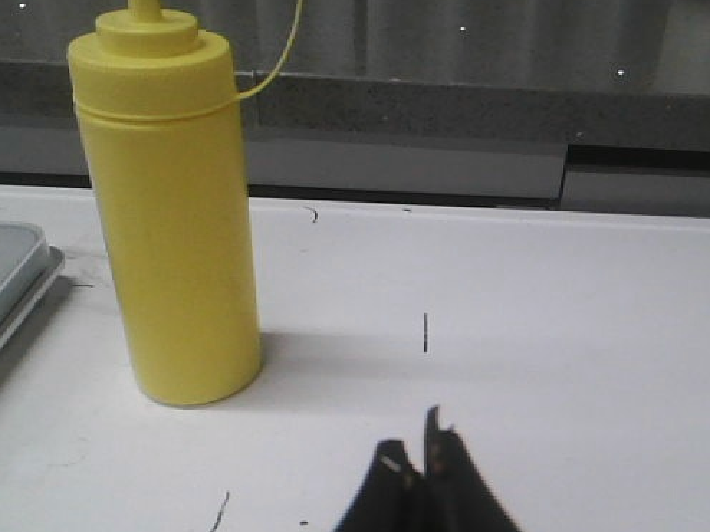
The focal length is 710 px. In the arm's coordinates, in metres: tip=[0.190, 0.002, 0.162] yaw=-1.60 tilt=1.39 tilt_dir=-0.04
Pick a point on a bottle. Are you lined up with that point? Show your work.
Bottle: at (151, 76)
Where the gripper would land, going straight down: below the image
Error right in the image ≈ -0.094 m
Error up in the image ≈ 0.176 m
Image right, in the arm's axes = (cos(yaw), sin(yaw)) = (cos(-1.60), sin(-1.60)) = (-0.029, -1.000)
Image up, in the arm's axes = (-sin(yaw), cos(yaw)) = (1.000, -0.029)
Move = error right × image right + error up × image up = -0.094 × (-0.029, -1.000) + 0.176 × (1.000, -0.029) = (0.179, 0.089) m
Target = tip + move = (0.190, 0.002) + (0.179, 0.089) = (0.369, 0.091) m
Length of the move = √(0.179² + 0.089²) = 0.200 m
Lined up (within 0.02 m)? 0.200 ≥ 0.02, so no
